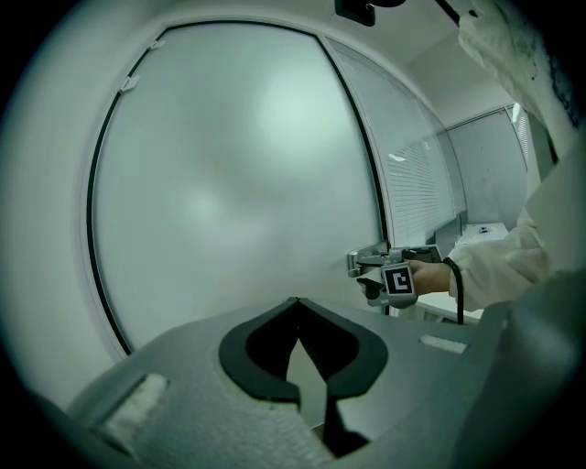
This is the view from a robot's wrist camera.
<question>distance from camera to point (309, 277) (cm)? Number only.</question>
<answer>34.6</answer>
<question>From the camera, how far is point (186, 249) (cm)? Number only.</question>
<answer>25.1</answer>
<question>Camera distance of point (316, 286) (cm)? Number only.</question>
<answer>35.3</answer>
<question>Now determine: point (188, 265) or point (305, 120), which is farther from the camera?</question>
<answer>point (305, 120)</answer>
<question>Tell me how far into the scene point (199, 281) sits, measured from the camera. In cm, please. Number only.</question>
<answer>25.8</answer>
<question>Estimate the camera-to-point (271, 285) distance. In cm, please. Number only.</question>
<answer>31.2</answer>
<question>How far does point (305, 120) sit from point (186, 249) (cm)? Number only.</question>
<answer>47.5</answer>
